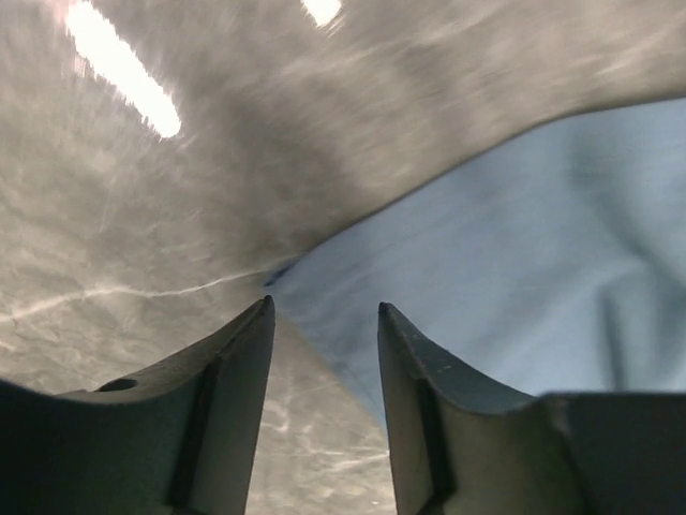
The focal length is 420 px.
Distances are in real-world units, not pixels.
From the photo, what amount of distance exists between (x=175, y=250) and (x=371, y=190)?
7.4 centimetres

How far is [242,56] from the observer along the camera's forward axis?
0.406ft

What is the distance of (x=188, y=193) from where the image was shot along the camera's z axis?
141 mm

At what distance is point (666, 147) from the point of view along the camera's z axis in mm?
154

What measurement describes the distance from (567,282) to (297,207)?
0.131m

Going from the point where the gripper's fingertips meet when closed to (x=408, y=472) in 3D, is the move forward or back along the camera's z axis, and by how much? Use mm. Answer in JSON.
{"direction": "back", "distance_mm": 69}

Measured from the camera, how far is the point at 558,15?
0.135m

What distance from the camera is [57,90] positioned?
0.119 metres

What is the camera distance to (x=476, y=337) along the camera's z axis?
0.654 ft

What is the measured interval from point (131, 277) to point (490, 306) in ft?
0.494

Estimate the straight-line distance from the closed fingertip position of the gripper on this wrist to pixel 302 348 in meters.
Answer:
0.041

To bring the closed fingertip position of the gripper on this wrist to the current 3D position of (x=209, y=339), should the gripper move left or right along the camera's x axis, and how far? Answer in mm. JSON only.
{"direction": "left", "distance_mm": 27}

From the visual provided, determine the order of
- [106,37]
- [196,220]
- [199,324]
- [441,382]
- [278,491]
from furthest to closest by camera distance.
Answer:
[278,491], [199,324], [196,220], [106,37], [441,382]

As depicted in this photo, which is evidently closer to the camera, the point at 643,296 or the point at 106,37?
the point at 106,37

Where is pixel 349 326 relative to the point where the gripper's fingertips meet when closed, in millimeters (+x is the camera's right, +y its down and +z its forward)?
(10, 11, 32)

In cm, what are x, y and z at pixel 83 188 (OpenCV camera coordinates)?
(-8.3, -2.3, 13.3)

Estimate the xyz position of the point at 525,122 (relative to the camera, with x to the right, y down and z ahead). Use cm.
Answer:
(6.7, -5.0, 15.1)

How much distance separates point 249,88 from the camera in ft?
0.421

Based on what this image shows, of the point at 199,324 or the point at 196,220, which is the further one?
the point at 199,324

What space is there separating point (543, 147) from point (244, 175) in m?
0.110

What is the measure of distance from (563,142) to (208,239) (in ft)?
0.445

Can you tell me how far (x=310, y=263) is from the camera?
0.532 ft

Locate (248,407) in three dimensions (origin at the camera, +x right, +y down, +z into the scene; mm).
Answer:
(-25, 39, 111)

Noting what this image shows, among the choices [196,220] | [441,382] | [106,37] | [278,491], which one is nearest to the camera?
[441,382]

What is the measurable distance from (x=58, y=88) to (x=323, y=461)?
0.202m

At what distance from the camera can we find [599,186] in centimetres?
16.8

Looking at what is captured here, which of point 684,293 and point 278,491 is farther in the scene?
point 278,491
